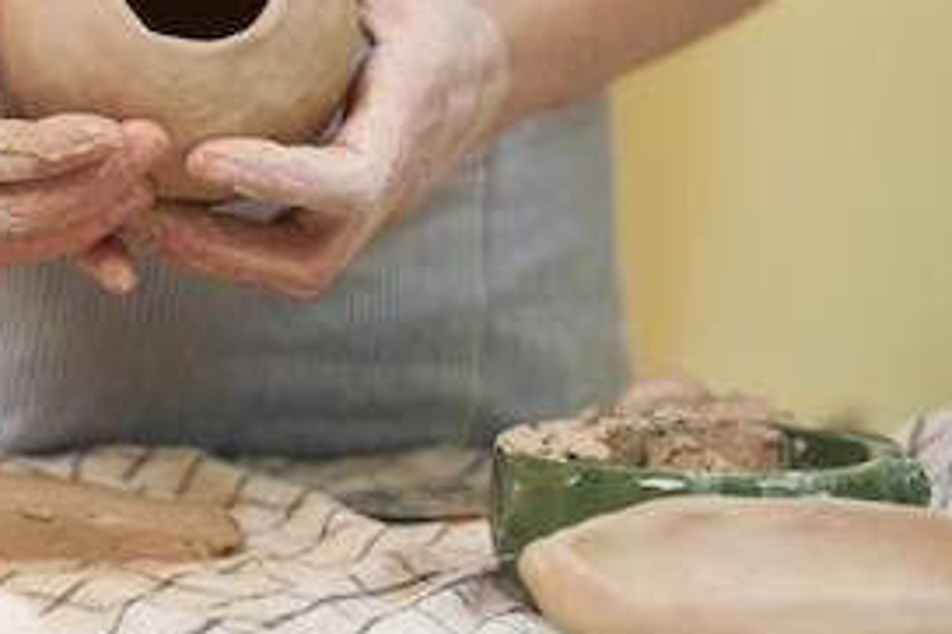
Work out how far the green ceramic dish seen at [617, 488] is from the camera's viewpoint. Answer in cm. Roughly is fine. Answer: About 113 cm from the camera.
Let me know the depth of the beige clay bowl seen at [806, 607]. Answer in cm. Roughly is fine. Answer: 99 cm, roughly.
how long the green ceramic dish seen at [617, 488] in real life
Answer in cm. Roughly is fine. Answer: Roughly 13 cm.
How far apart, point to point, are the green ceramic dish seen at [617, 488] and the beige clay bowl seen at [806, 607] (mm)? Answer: Close to 143 mm.
